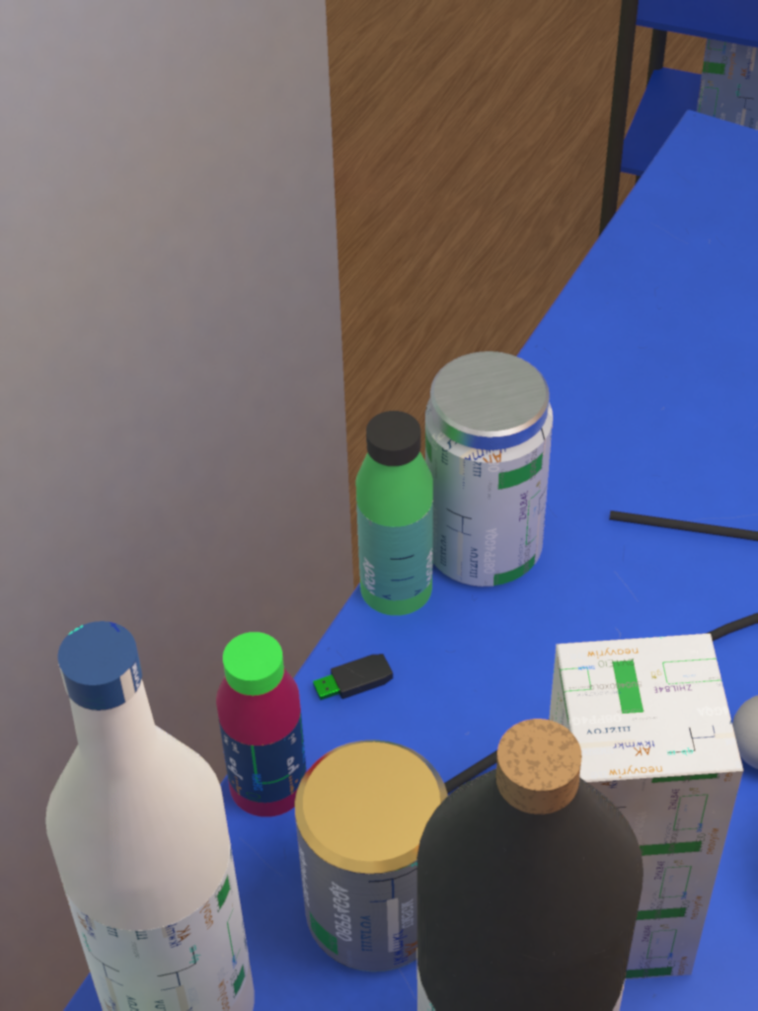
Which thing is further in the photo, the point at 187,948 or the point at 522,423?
the point at 522,423

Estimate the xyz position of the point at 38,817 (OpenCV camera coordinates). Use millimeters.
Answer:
(-300, 276, 1564)

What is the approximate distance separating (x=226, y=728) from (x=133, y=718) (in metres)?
0.230

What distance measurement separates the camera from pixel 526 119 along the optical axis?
283.3cm

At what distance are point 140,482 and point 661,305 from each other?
0.500 metres

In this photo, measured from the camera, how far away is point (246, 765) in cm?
93.4

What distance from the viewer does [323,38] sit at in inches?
59.73

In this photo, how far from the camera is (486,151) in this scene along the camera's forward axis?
2783 mm

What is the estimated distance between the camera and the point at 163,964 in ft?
2.593

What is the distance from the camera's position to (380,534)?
1.005 meters

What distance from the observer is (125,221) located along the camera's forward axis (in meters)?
1.332

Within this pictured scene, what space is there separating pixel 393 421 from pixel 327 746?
0.618ft

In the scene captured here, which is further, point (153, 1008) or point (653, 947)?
point (653, 947)

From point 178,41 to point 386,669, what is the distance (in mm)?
542

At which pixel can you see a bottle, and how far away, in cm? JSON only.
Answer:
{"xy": [527, 886], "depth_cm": 64.8}

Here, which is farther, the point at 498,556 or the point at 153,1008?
the point at 498,556

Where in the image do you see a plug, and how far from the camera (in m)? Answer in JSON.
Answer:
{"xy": [354, 677], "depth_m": 1.021}

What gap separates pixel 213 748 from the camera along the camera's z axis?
6.178 feet

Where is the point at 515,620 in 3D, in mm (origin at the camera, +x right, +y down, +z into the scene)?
(81, 68, 1056)
